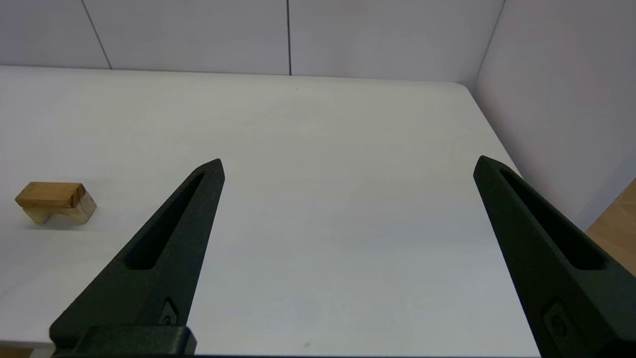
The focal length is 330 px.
What's the depth to the surface at (464,152), in cm? The surface at (464,152) sits about 51.4 cm away.
Quick one: the surface at (1,156) or the surface at (592,150), which is farther out from the camera? I think the surface at (1,156).
closer to camera: the surface at (482,335) or the surface at (563,85)? Pretty sure it's the surface at (482,335).
distance camera the surface at (613,78)
In cm, please. 37.0 cm from the camera.
Where along the depth axis is the surface at (475,203), counting from the camera, in cm? Close to 42.8 cm.
What's the as-the-crow-flies distance from the surface at (482,335) to the surface at (464,152), in cm? Roughly 29.7 cm.
